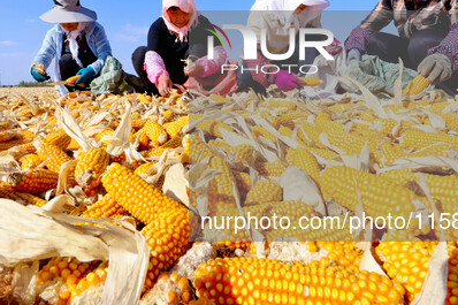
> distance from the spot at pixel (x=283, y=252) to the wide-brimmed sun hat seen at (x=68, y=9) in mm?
2738
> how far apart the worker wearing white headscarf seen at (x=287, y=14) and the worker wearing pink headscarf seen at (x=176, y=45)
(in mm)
896
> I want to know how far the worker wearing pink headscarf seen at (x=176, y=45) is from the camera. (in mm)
2813
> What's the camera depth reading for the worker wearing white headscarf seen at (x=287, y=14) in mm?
2193
